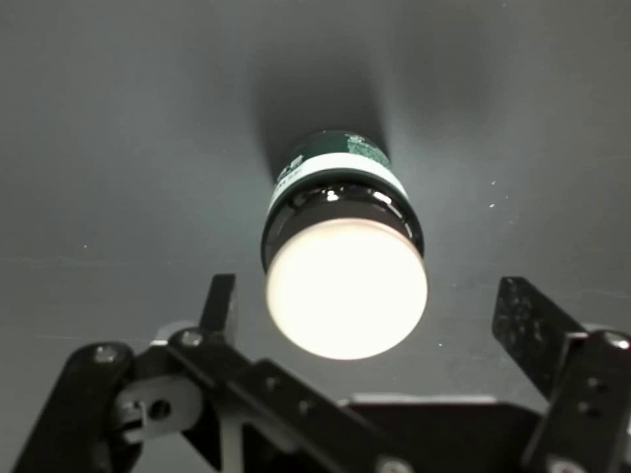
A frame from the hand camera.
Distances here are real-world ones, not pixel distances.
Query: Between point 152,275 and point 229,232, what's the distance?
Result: 5.9 centimetres
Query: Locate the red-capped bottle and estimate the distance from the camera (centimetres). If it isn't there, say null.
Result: null
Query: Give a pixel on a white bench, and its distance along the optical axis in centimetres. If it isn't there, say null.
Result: null
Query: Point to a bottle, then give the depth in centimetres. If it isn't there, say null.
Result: 342,184, 18.4 centimetres
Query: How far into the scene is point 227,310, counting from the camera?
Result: 12.8 centimetres
